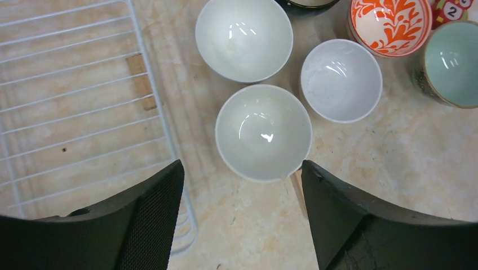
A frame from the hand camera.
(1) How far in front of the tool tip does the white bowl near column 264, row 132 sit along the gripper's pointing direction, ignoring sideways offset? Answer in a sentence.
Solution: Projected onto the approach axis, the distance from the fingertips to the white bowl near column 264, row 132 comes to 14.9 cm.
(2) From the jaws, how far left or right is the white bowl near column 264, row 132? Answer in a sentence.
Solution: Relative to the jaws, the side-to-side position of the white bowl near column 264, row 132 is 3.0 cm right.
